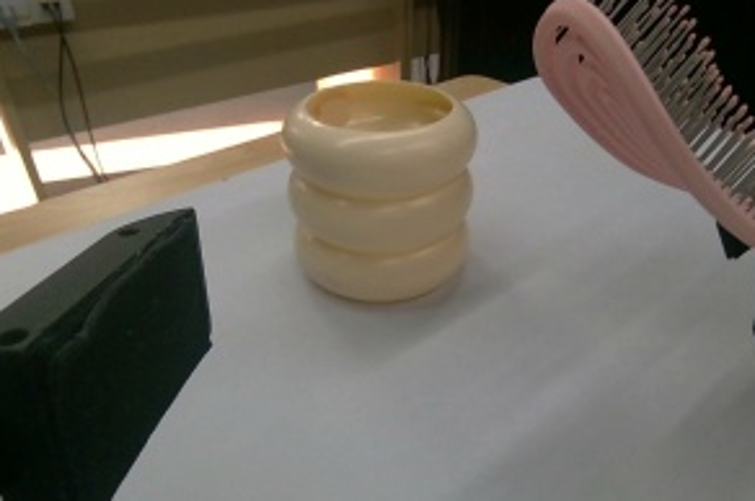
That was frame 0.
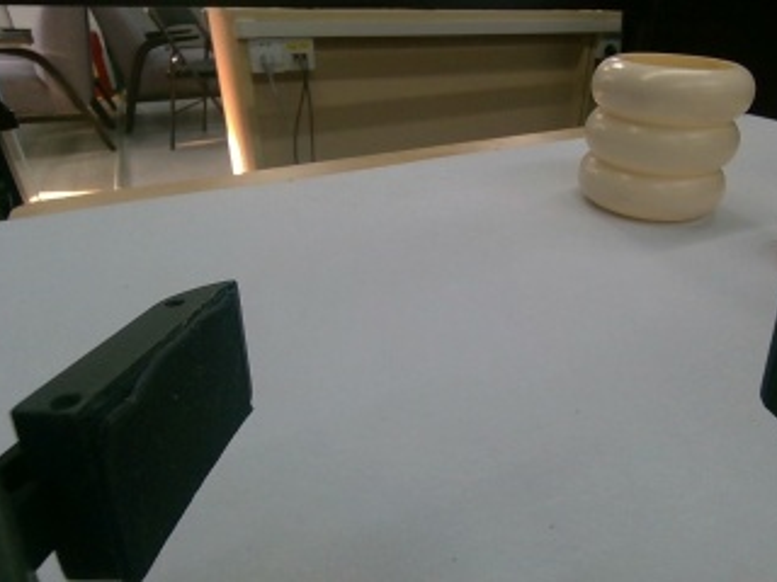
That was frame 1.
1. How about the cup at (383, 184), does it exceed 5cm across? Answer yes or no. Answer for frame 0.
Yes
